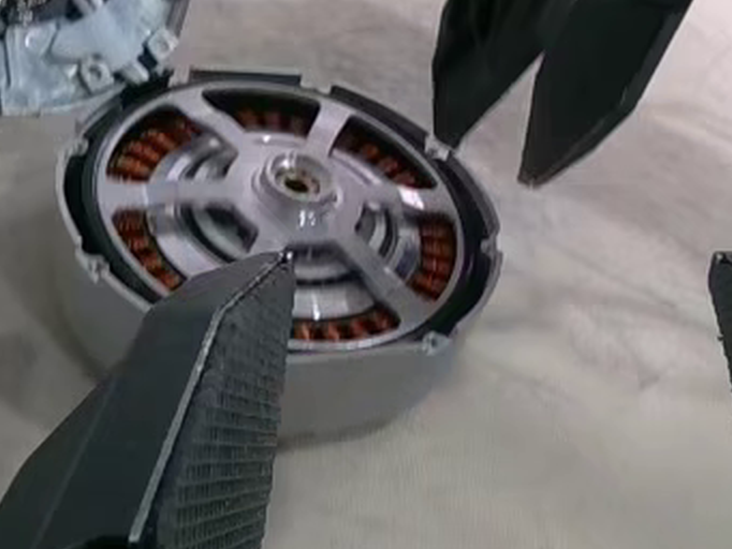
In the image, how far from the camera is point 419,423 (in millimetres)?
187

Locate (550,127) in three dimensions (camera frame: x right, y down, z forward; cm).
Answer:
(4.2, -3.4, 19.2)

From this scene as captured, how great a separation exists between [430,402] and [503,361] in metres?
0.026

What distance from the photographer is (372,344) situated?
0.570 feet

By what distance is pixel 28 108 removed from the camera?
181 millimetres

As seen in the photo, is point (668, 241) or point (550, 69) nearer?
point (550, 69)

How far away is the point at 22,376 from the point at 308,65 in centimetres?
15.3

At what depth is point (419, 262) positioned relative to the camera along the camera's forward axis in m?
0.193

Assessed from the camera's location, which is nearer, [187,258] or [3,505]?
[3,505]

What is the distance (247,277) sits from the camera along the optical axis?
0.089m

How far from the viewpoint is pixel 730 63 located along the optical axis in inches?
15.12

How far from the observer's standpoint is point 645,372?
22.1 cm

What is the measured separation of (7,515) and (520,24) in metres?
0.141

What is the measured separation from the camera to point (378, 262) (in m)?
0.189

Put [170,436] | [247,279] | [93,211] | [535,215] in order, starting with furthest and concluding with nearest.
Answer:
[535,215]
[93,211]
[247,279]
[170,436]

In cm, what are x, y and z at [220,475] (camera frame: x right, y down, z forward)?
(-1.2, 1.7, 7.4)

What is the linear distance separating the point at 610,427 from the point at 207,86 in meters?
0.124

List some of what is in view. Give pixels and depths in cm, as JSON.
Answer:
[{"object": "spoked rotor", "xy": [308, 187], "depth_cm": 19.2}]
